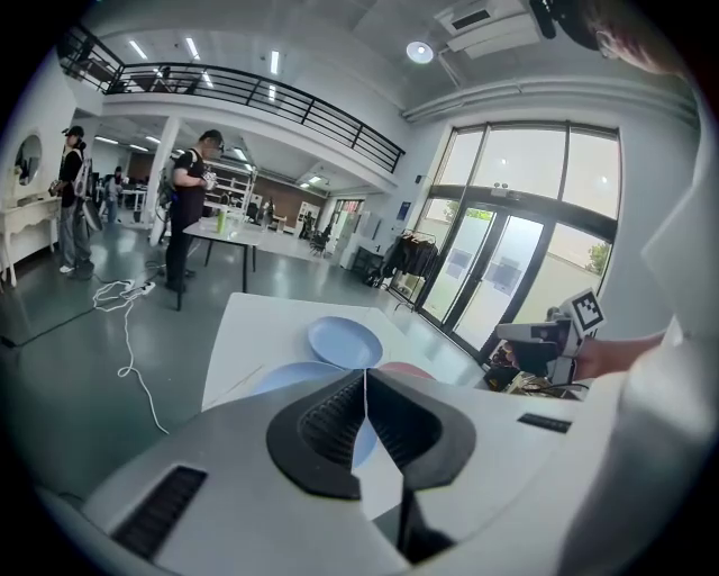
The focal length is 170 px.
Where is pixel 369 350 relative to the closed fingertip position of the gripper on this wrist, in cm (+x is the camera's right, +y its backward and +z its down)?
(1.7, -45.5, 16.4)

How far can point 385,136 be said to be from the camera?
142.11 inches

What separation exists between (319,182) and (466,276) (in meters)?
5.05

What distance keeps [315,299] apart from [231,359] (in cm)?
213.0

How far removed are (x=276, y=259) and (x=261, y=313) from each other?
3270 mm

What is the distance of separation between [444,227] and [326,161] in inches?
115.04

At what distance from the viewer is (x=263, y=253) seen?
11.015ft

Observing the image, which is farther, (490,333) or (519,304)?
(490,333)

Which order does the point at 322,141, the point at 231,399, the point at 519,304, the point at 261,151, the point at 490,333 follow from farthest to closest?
1. the point at 261,151
2. the point at 322,141
3. the point at 490,333
4. the point at 519,304
5. the point at 231,399

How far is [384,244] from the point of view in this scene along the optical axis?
416.7cm

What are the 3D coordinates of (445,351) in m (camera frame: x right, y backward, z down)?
(1.274, -2.355, 0.982)

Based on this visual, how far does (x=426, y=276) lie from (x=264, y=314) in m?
3.07

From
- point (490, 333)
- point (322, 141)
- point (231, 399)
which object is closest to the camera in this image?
point (231, 399)

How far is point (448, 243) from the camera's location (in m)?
3.03

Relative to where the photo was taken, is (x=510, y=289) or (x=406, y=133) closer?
(x=510, y=289)

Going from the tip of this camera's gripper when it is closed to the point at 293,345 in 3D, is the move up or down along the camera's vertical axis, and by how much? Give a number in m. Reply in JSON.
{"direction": "down", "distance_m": 0.115}

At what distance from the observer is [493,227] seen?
2.36 meters

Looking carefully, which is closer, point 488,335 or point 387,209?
point 488,335

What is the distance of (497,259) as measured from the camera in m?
2.32

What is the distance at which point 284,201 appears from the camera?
5.12 m

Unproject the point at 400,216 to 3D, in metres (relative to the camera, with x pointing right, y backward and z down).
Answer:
(0.924, -3.843, -1.687)

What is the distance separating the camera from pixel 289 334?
48.9 centimetres

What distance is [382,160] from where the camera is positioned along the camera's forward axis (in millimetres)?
3873

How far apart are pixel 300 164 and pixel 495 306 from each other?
5.93m

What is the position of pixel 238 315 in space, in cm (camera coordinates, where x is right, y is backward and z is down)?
(-38.3, -46.1, 8.9)

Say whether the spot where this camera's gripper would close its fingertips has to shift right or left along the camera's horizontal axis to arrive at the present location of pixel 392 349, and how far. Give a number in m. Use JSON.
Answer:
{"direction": "right", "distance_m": 0.110}

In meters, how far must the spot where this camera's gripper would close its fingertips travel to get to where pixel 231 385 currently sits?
0.35
